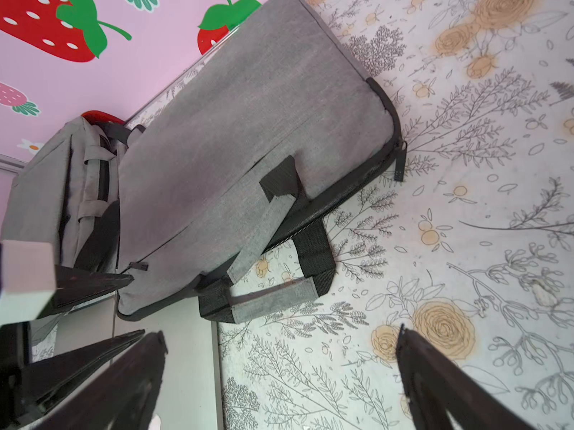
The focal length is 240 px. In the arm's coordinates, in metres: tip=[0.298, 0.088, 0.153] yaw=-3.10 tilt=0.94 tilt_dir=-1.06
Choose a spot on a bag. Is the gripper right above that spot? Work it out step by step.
Bag: pixel (278, 133)
Spot straight below the gripper: (367, 324)
Gap right in the image ≈ -0.064 m
Gap up in the image ≈ 0.179 m
Image right, in the arm's axes = (cos(yaw), sin(yaw)) = (cos(-3.10), sin(-3.10)) = (-0.999, -0.042)
Image up, in the arm's axes = (-sin(yaw), cos(yaw)) = (0.042, -0.999)
Move = gap right × image right + gap up × image up = -0.064 × (-0.999, -0.042) + 0.179 × (0.042, -0.999) = (0.071, -0.176) m
Goal = tip + move = (0.298, 0.088) + (0.071, -0.176) = (0.369, -0.088) m
Distance to move = √(0.071² + (-0.176)²) = 0.190 m
Lined up (within 0.02 m)? 0.190 ≥ 0.02, so no
